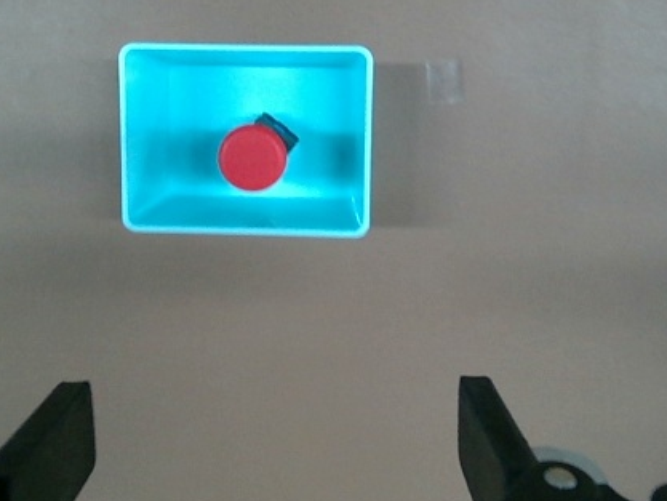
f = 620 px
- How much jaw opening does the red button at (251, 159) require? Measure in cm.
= 3.9
